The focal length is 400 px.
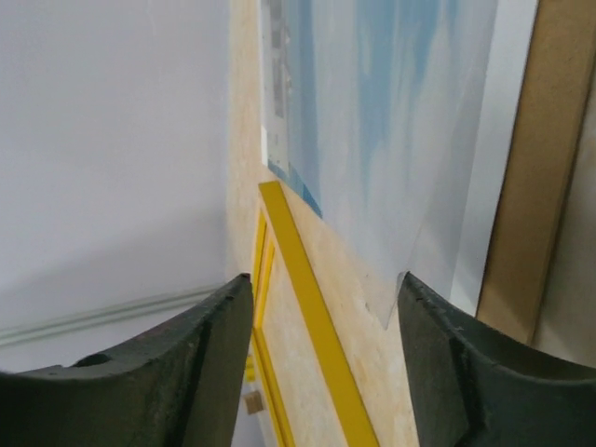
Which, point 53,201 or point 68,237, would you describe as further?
point 68,237

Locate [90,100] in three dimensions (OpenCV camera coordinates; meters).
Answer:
(-0.275, -0.165, 0.563)

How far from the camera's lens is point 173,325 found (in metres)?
0.098

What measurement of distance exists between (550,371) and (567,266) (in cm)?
6.0

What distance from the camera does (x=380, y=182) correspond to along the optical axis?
0.645ft

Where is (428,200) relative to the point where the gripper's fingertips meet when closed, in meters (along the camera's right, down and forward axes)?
(0.043, -0.031, 0.012)

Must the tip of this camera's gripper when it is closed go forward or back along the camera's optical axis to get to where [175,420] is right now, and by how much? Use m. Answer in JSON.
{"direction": "back", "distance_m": 0.073}

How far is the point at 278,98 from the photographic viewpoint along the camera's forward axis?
0.334 metres

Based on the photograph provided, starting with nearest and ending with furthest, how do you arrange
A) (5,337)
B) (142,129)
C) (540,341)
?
1. (540,341)
2. (142,129)
3. (5,337)

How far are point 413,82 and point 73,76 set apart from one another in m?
0.513

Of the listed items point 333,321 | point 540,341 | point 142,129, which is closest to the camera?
point 540,341

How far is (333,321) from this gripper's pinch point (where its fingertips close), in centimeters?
16.8

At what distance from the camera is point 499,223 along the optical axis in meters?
0.127

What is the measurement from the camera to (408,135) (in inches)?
6.57

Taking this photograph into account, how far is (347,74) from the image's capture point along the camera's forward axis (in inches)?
8.28

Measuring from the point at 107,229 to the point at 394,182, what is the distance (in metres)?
0.718

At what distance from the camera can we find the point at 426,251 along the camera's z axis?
16.8 centimetres

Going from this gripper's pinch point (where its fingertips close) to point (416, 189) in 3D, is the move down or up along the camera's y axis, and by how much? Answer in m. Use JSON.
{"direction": "up", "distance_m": 0.036}

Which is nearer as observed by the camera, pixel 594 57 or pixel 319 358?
pixel 594 57

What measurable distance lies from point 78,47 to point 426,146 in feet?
1.639

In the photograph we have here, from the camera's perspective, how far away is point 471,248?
0.140 metres

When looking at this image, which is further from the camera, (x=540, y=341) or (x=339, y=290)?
(x=339, y=290)

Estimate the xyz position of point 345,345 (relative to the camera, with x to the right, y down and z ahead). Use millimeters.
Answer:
(36, 89, 292)

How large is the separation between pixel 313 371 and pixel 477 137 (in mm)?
315

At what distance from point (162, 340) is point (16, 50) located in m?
0.546

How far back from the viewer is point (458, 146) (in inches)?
5.45

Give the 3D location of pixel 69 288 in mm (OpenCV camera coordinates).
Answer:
(-482, 138, 897)
